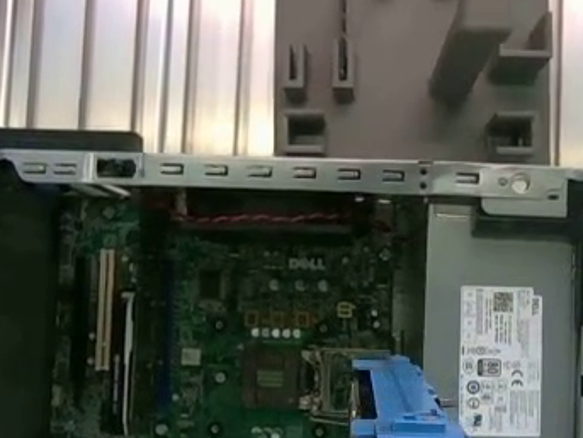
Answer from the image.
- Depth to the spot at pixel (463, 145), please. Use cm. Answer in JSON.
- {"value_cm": 50.2}
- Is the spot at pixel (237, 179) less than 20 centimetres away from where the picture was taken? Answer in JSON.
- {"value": false}
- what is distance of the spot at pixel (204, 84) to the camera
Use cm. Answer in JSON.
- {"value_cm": 53.3}
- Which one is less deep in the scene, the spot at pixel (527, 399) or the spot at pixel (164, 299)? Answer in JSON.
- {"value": "spot at pixel (527, 399)"}
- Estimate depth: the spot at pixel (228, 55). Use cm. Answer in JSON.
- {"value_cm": 53.5}
